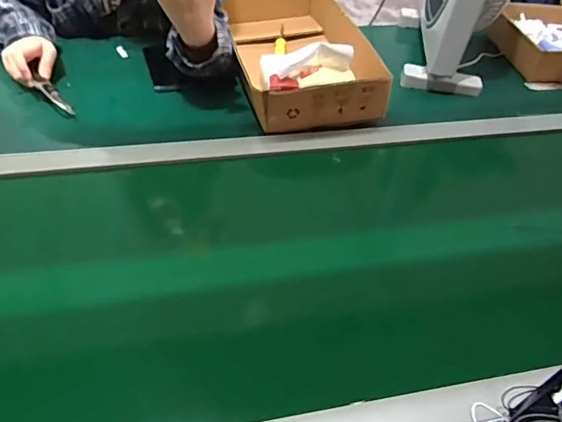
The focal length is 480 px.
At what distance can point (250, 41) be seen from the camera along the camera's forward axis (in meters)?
0.946

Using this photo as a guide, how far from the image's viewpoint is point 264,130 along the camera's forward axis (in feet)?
2.490

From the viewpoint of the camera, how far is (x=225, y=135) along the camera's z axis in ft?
2.512

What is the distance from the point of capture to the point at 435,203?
72.23 inches

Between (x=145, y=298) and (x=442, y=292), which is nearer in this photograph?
(x=442, y=292)

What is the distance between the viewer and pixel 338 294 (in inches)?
32.73

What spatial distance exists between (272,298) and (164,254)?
8.40 inches

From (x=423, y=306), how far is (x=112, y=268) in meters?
0.540

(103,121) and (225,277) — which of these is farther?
(225,277)

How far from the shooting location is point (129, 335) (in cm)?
84.2

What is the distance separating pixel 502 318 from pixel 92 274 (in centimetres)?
67.3

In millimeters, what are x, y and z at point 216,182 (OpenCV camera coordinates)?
(-115, -49, 851)

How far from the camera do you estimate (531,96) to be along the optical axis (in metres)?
0.902

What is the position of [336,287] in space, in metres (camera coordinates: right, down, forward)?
(0.096, 0.135, 0.830)

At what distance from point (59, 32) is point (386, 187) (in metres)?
0.722

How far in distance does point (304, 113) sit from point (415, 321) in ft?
1.237

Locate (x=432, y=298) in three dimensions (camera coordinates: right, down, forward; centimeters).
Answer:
(23.6, 13.8, 74.2)

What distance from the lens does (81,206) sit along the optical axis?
82.6cm

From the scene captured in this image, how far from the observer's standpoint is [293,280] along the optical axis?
858 millimetres

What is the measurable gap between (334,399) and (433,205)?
1.172 metres
